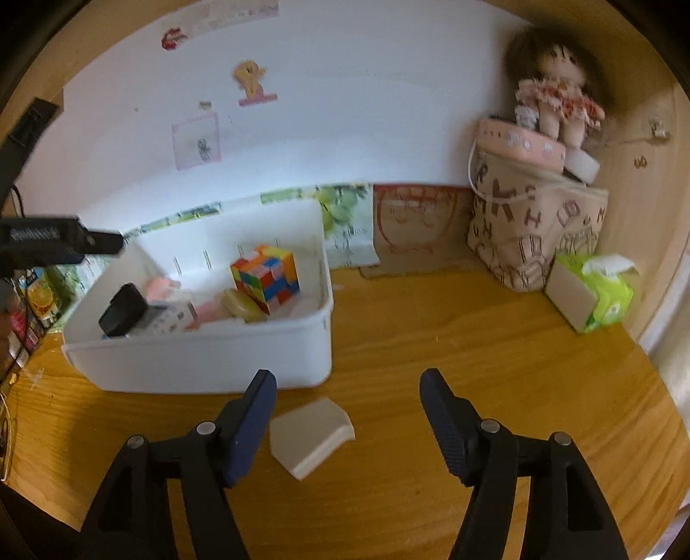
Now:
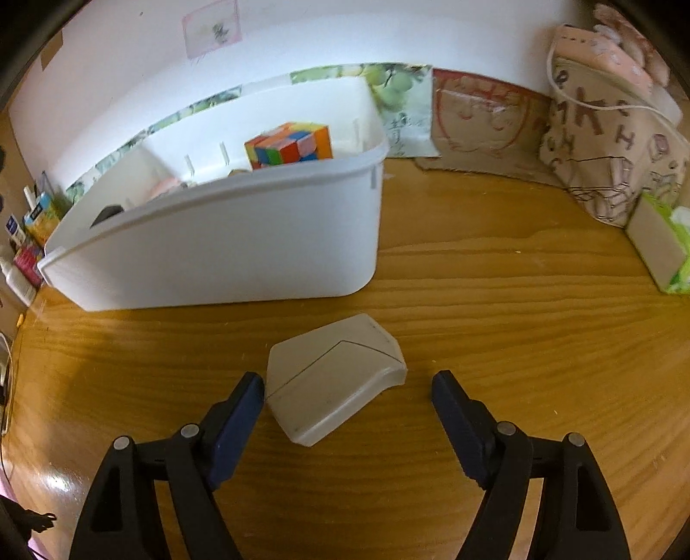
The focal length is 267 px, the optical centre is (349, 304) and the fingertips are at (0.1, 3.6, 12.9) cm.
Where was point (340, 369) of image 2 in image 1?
[313, 431]
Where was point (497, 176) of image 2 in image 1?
[426, 273]
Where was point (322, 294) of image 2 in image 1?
[295, 386]
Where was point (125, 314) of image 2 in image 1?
[132, 395]
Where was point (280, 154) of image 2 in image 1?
[259, 281]
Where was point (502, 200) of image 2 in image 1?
[430, 294]
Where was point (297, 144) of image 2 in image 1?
[271, 272]
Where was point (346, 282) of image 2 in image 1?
[312, 378]
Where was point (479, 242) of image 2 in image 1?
[409, 335]
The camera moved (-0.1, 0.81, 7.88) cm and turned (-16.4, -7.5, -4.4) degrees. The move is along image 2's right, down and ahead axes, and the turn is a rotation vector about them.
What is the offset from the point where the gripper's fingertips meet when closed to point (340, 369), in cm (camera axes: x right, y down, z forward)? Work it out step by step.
Same point in image 1: (313, 431)
Lens distortion: too large to triangulate
Depth ≈ 10.5 cm
Right of the camera = (x - centre x) × depth / focal length = (340 - 349) × 10.5 / 267 = -0.4 cm
Down from the camera = (y - centre y) × depth / focal length = (369 - 304) × 10.5 / 267 = 2.6 cm
From the fingertips = (right, down, depth) - fingertips = (-0.4, 2.6, 10.5) - (0.1, 3.6, 12.9) = (-0.5, -1.0, -2.4) cm
Would closing now pinch that exact spot? maybe
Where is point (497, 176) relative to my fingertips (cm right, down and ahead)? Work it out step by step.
Same point in image 1: (426, 273)
Lens distortion: too large to triangulate
Depth ≈ 22.1 cm
Right of the camera ≈ 15.3 cm
Down from the camera ≈ -13.3 cm
From the fingertips = (right, down, depth) - fingertips = (15.3, -13.3, 22.1) - (0.1, 3.6, 12.9) = (15.2, -16.9, 9.2) cm
Would closing now pinch that exact spot? no
